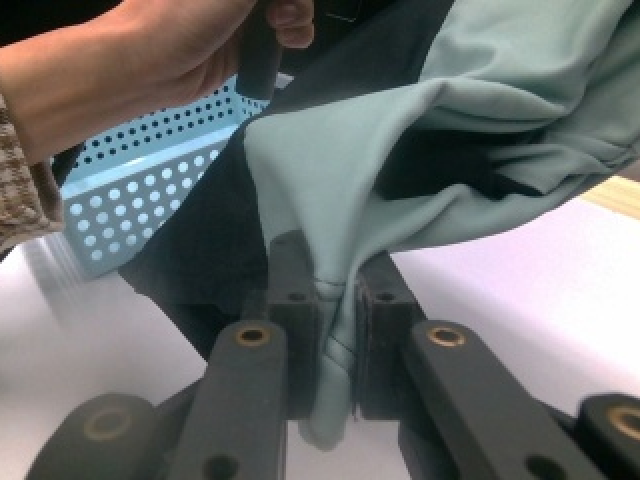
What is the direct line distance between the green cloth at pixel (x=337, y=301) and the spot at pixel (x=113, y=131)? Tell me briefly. The distance is about 48.8 cm.
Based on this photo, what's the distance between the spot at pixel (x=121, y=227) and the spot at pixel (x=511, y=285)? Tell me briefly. 30.8 cm or so.
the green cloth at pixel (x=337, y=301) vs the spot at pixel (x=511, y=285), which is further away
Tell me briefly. Probably the spot at pixel (x=511, y=285).
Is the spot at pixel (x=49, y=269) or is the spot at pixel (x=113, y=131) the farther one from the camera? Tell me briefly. It's the spot at pixel (x=113, y=131).
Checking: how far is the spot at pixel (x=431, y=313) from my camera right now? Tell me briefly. 31.5 cm or so.
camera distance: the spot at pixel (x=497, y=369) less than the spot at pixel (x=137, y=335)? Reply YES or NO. YES
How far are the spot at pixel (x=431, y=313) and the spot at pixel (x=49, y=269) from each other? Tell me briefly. Around 32.7 cm, point to point.
